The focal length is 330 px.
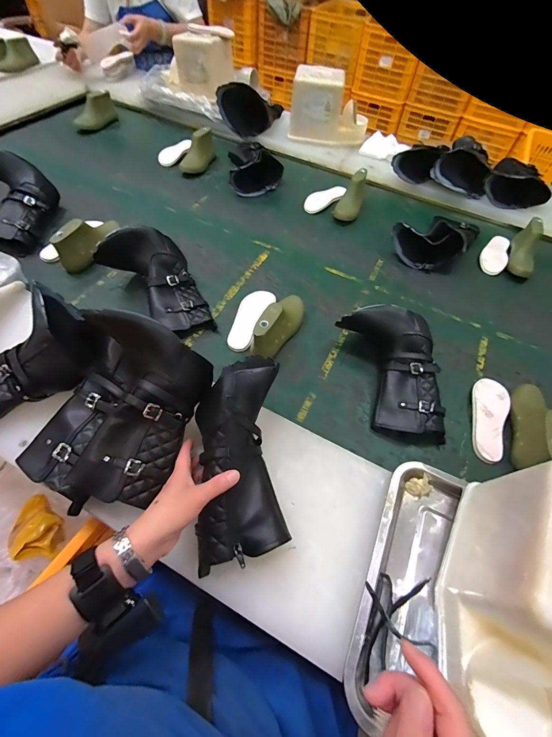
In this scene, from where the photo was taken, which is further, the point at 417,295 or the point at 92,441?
the point at 417,295

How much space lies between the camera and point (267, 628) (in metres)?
0.373

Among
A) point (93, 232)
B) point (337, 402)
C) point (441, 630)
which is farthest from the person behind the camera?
point (93, 232)

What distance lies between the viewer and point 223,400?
404 millimetres

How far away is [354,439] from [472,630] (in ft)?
0.886

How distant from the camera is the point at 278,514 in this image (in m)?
0.410

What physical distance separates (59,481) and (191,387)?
0.201 meters

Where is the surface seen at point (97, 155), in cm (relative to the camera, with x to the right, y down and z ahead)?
(-55.1, -65.4, 101.8)

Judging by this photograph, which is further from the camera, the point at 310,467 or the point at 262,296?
the point at 262,296

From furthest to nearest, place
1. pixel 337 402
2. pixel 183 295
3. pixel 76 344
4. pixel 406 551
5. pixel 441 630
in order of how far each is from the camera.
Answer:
pixel 183 295 > pixel 337 402 > pixel 76 344 > pixel 406 551 > pixel 441 630

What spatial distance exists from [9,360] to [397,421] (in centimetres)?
59.0

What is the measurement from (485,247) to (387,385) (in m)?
0.590

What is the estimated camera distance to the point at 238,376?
1.349 feet

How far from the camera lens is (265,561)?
410mm

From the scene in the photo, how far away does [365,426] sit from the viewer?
1.870 feet

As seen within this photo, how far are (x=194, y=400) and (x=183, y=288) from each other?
0.325 m

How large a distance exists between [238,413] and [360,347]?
1.164 feet

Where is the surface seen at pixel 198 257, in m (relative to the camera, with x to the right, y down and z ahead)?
(-0.187, -0.266, 0.795)

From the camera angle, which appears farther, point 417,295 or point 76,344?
point 417,295

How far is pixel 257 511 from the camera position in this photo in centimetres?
40.0

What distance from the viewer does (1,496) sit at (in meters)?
0.626

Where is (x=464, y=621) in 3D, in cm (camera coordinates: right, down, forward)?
(19.5, 26.2, 34.3)

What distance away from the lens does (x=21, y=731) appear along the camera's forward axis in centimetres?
16.5
